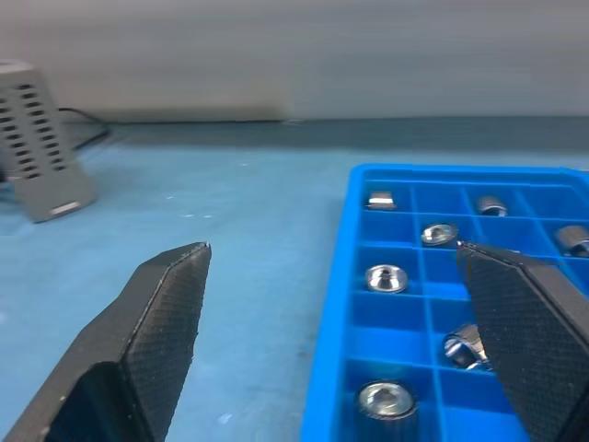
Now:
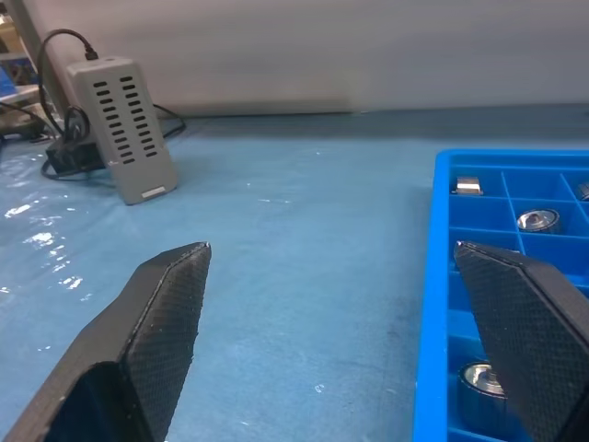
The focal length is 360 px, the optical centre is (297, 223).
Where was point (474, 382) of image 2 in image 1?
[368, 403]
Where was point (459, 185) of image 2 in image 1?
[372, 200]
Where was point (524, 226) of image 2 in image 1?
[428, 240]
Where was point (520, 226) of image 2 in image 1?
[424, 239]
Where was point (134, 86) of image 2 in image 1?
[36, 94]
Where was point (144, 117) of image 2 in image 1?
[50, 128]
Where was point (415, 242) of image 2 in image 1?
[330, 257]
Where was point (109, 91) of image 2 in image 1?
[5, 100]
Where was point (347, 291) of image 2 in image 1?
[260, 311]
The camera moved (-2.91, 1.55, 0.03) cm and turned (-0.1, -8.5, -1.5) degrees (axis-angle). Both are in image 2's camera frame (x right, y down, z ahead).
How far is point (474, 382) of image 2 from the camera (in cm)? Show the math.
Same point in image 1: (368, 403)
Lens distortion: small
With the camera's turn undone = (368, 403) rotated by (0.1, 8.5, 1.5) degrees = (420, 412)
Parallax in x = 420 - 474 = -54 px
Pixels from centre = 420 - 297 = 123 px
Depth = (focal length · move right - pixels from centre · move ahead) / parallax = (360 · (-2.91) - 123 · 0.03) / (-54) = (-1047.6 - 3.69) / (-54) = -1051.29 / (-54) = 19.5 cm
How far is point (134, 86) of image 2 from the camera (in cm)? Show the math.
Same point in image 1: (36, 94)
Lens distortion: too large to triangulate
Depth ≈ 43.2 cm
